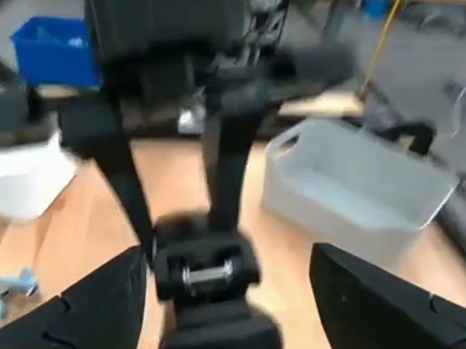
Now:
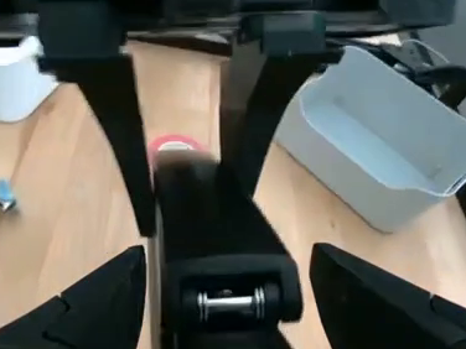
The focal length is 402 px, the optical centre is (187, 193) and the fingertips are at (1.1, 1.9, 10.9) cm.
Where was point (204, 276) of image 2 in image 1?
[185, 255]
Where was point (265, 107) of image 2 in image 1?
[229, 153]
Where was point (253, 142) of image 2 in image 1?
[223, 183]
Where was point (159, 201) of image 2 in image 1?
[156, 234]
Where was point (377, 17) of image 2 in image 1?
[297, 83]
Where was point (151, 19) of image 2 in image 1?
[138, 103]
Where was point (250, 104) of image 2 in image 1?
[220, 154]
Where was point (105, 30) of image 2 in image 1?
[107, 116]
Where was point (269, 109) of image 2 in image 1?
[232, 154]
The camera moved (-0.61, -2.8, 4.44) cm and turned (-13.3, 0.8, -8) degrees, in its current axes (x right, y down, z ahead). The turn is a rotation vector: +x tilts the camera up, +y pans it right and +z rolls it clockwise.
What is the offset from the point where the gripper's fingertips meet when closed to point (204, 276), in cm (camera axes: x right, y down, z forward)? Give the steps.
In image 1: (185, 255)
Lens distortion: small
Corrected for the turn = (185, 255) rotated by (13.3, -0.8, 8) degrees = (177, 160)
Shift in y = 160 − 276 = -116 px
Pixels from centre = 160 − 193 = -33 px
Depth = (focal length × move down − pixels from centre × move ahead) / shift = (402 × (-2.8) − (-33) × 4.44) / (-116) = (-1125.6 − (-146.52)) / (-116) = -979.08 / (-116) = 8.4 cm
Right of the camera = (x − centre x) × depth / focal length = (204 − 187) × 8.4 / 402 = 0.4 cm
Down from the camera = (y − centre y) × depth / focal length = (276 − 193) × 8.4 / 402 = 1.7 cm
From the fingertips = (right, down, depth) − fingertips = (0.4, 1.7, 8.4) − (1.1, 1.9, 10.9) = (-0.7, -0.2, -2.5) cm
Between the fingers? yes
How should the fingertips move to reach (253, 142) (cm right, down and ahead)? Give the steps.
In image 1: (223, 183)
Lens distortion: small
Corrected for the turn = (223, 183) rotated by (13.3, -0.8, 8) degrees = (226, 93)
Shift in y = 93 − 142 = -49 px
Pixels from centre = 93 − 193 = -100 px
Depth = (focal length × move down − pixels from centre × move ahead) / shift = (402 × (-2.8) − (-100) × 4.44) / (-49) = (-1125.6 − (-444)) / (-49) = -681.6 / (-49) = 13.9 cm
Right of the camera = (x − centre x) × depth / focal length = (253 − 187) × 13.9 / 402 = 2.3 cm
Down from the camera = (y − centre y) × depth / focal length = (142 − 193) × 13.9 / 402 = -1.8 cm
From the fingertips = (right, down, depth) − fingertips = (2.3, -1.8, 13.9) − (1.1, 1.9, 10.9) = (1.2, -3.7, 3.0) cm
Between the fingers? no
